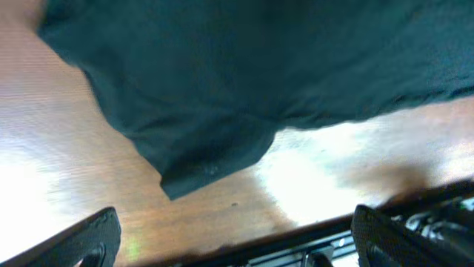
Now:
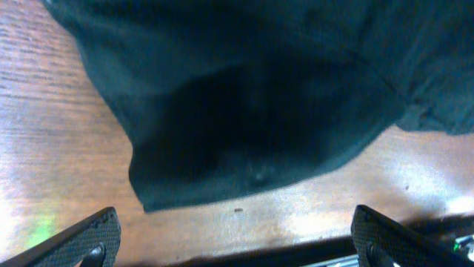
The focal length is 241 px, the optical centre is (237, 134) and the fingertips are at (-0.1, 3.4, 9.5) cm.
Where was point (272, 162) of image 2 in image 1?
[215, 164]
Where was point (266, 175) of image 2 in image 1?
[214, 171]
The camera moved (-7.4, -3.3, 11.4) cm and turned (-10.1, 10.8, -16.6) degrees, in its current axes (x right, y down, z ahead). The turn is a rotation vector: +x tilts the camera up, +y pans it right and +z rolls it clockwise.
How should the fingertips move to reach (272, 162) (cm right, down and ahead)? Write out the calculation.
In image 1: (215, 164)
Lens distortion: small
Corrected for the turn = (215, 164) rotated by (10.1, -10.8, 16.6) degrees = (167, 108)
Disparity in x = 167 - 272 = -105 px
Pixels from centre = 167 - 237 = -70 px
Depth = (focal length * move right - pixels from centre * move ahead) / disparity = (241 * (-7.4) - (-70) * 11.4) / (-105) = (-1783.4 - (-798)) / (-105) = -985.4 / (-105) = 9.4 cm
Right of the camera = (x - centre x) * depth / focal length = (272 - 237) * 9.4 / 241 = 1.4 cm
Down from the camera = (y - centre y) * depth / focal length = (162 - 134) * 9.4 / 241 = 1.1 cm
From the fingertips = (right, down, depth) - fingertips = (1.4, 1.1, 9.4) - (-0.1, 3.4, 9.5) = (1.5, -2.3, -0.1) cm
Between the fingers? no
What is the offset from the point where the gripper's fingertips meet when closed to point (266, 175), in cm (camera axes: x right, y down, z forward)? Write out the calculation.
In image 1: (214, 171)
Lens distortion: small
Corrected for the turn = (214, 171) rotated by (10.1, -10.8, 16.6) degrees = (164, 114)
Disparity in x = 164 - 266 = -102 px
Pixels from centre = 164 - 237 = -73 px
Depth = (focal length * move right - pixels from centre * move ahead) / disparity = (241 * (-7.4) - (-73) * 11.4) / (-102) = (-1783.4 - (-832.2)) / (-102) = -951.2 / (-102) = 9.3 cm
Right of the camera = (x - centre x) * depth / focal length = (266 - 237) * 9.3 / 241 = 1.1 cm
Down from the camera = (y - centre y) * depth / focal length = (175 - 134) * 9.3 / 241 = 1.6 cm
From the fingertips = (right, down, depth) - fingertips = (1.1, 1.6, 9.3) - (-0.1, 3.4, 9.5) = (1.2, -1.8, -0.2) cm
Between the fingers? maybe
